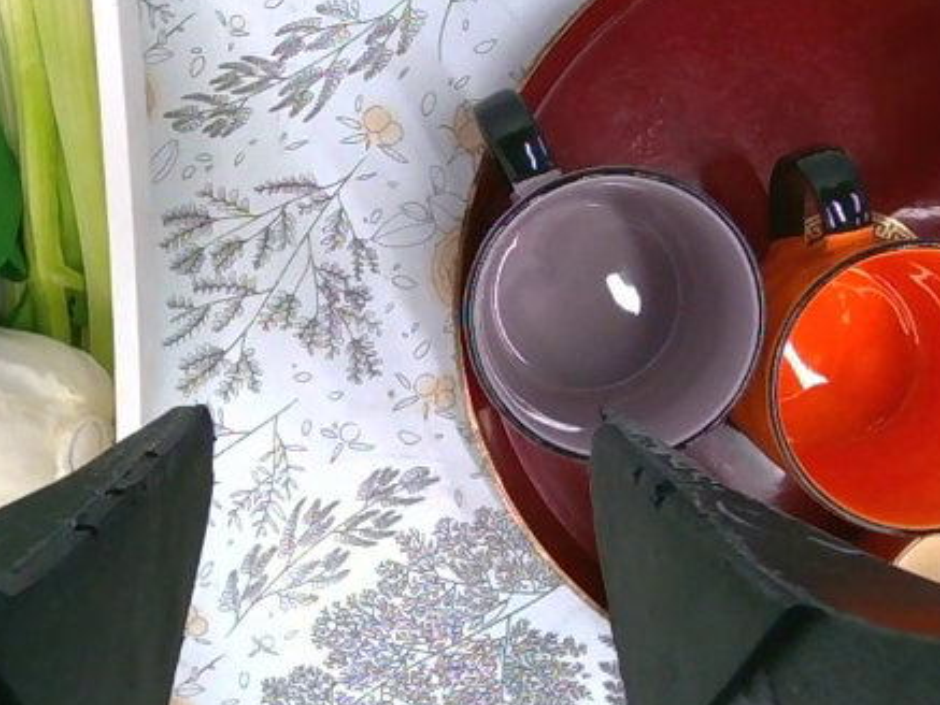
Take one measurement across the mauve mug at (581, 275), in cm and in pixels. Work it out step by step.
True span ≈ 8.4 cm
Opposite edges: (474, 270), (757, 285)
Span in pixels = √((757 - 474)² + (285 - 270)²) = 283 px
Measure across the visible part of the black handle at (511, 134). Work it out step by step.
True span ≈ 3.0 cm
Opposite edges: (493, 93), (530, 177)
Span in pixels = √((530 - 493)² + (177 - 93)²) = 92 px
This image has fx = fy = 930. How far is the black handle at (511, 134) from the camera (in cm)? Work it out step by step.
Depth = focal length × true span / span in pixels = 930 × 3.0 / 92 = 30.3 cm
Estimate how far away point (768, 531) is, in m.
0.093
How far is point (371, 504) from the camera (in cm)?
38.0
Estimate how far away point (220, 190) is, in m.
0.373
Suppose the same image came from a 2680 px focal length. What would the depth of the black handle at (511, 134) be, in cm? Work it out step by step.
Depth = focal length × true span / span in pixels = 2680 × 3.0 / 92 = 87.4 cm
